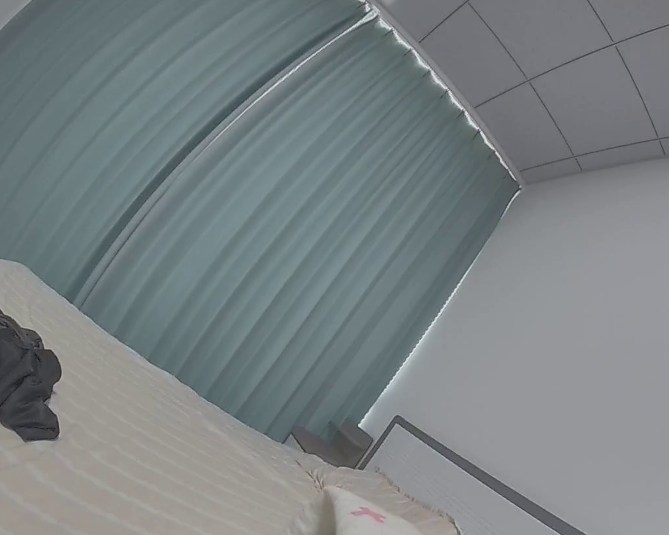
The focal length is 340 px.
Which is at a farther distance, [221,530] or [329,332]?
[329,332]

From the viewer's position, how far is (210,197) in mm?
1764

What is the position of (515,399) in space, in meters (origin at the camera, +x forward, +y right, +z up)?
(1.213, 0.762, -0.531)

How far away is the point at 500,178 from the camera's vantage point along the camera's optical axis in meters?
2.448

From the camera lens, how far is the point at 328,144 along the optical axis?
199.5 centimetres

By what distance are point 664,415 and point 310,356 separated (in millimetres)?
1694

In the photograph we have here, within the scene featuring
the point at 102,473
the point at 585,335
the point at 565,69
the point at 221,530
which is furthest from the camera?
the point at 565,69

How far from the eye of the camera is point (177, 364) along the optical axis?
1.654 m

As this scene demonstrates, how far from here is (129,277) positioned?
5.269ft

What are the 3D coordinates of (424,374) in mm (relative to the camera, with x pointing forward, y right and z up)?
(1834, 520, -609)

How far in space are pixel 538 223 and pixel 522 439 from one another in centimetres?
150.4

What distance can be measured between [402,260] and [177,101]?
1576 millimetres

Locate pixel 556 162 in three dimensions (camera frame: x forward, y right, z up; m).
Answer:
(2.125, 1.541, 0.825)

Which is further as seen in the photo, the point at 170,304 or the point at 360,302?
the point at 360,302

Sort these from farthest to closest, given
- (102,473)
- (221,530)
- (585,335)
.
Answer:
(585,335) → (221,530) → (102,473)

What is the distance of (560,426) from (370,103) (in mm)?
2048

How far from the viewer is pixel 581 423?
90.2cm

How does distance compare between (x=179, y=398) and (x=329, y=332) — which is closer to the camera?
(x=179, y=398)

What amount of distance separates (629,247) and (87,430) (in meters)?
2.125

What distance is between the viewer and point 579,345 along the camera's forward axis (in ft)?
3.762

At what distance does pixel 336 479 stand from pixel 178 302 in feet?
3.830

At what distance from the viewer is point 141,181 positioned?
1648 mm

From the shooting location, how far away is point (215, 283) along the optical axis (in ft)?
5.748
